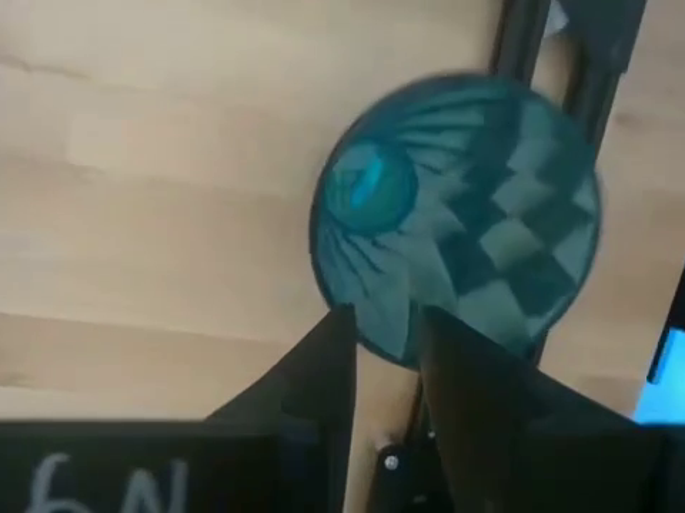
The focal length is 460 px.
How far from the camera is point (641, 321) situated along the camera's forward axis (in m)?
0.338

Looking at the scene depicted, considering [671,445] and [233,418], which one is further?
[233,418]

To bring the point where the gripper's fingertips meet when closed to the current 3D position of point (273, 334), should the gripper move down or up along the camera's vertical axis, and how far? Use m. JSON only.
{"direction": "down", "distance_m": 0.032}

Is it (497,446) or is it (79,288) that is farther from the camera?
(79,288)

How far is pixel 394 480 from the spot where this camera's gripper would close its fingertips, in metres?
0.252

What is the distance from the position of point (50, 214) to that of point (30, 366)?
3.78 inches

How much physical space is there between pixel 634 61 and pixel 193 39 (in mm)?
272

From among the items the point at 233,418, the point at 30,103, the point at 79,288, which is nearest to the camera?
the point at 233,418

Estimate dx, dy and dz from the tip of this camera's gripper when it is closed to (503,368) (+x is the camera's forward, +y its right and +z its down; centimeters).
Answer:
(-3.4, 1.4, 0.0)

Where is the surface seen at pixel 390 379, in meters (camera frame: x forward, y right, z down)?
(0.321, 0.033, 0.085)

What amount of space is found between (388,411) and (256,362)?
100mm

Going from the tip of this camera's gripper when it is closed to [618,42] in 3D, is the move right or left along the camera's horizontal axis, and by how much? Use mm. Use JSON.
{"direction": "right", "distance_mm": 149}

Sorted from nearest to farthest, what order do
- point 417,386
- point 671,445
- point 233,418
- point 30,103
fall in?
point 671,445, point 233,418, point 30,103, point 417,386

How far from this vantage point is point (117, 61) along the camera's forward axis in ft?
0.835

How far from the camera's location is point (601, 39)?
267 millimetres

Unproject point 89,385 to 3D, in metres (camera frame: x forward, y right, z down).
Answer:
(0.292, -0.158, 0.081)

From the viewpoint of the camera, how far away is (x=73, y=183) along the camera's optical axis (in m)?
0.265

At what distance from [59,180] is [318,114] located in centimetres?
15.2

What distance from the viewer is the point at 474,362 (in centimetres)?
7.8

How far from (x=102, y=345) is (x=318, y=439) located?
10.70 inches

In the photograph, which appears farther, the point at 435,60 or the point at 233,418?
the point at 435,60

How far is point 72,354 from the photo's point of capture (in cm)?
28.6

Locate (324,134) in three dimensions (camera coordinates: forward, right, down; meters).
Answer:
(0.278, -0.010, -0.073)

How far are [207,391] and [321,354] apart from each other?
0.249 metres

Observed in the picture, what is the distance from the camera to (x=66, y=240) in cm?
27.1

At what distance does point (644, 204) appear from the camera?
1.042 feet

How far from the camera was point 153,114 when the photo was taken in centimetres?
26.3
